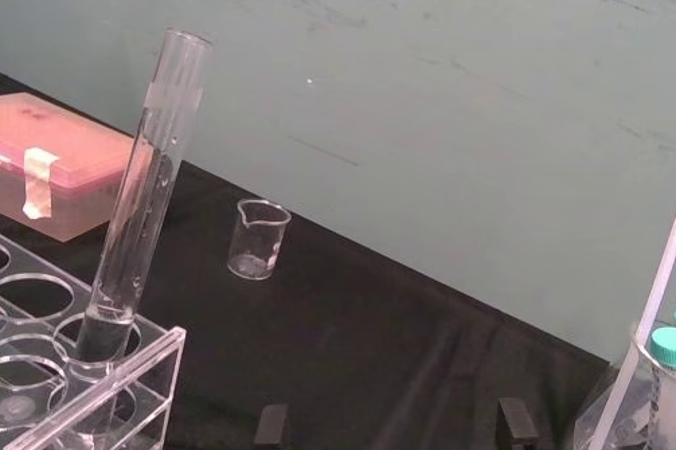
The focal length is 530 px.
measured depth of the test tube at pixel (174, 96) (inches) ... 8
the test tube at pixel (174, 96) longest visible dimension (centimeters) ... 13
